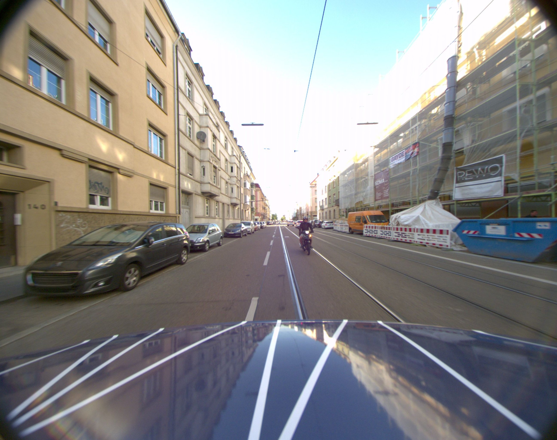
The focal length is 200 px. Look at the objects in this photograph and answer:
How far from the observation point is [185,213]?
1622cm

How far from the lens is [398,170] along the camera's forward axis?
57.3 ft

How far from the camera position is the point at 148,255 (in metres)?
5.32

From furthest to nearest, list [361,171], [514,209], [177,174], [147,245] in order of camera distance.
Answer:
1. [361,171]
2. [177,174]
3. [514,209]
4. [147,245]

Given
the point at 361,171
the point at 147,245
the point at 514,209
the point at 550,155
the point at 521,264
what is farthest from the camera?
the point at 361,171

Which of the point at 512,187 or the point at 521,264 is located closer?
the point at 521,264

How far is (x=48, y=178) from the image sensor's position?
6.34 meters

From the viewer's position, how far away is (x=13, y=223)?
5836 mm

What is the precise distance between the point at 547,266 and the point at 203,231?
1498 centimetres

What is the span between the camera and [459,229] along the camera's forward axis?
908 centimetres

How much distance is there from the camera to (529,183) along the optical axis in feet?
27.3

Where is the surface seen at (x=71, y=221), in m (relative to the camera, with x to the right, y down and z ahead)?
(-7.42, -0.02, 6.97)

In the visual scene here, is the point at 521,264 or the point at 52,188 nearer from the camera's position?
the point at 52,188

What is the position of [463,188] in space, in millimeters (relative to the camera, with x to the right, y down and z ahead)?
(10626, -1965, 11317)

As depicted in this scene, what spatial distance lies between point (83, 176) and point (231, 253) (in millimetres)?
6724

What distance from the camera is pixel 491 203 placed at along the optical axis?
37.9 feet

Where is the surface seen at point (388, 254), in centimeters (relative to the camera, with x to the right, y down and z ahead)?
(489, 147, 879)

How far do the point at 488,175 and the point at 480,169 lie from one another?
0.55 meters

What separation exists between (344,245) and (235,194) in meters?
22.0

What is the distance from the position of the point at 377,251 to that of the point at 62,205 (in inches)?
514

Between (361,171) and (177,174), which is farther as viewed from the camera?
(361,171)

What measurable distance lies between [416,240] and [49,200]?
54.0 feet

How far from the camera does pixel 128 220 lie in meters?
9.60
